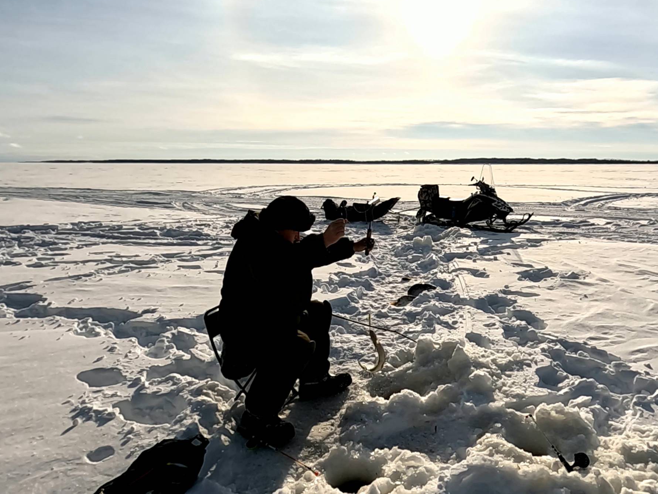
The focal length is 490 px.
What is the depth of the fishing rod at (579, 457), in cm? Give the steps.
Edge pixels: (525, 416), (590, 463)
Real size ≈ 40.6 cm
Size in the image = √((590 - 525)² + (463 - 416)²) = 80 px
Depth = focal length · real size / size in the image = 490 · 40.6 / 80 = 248.7 cm
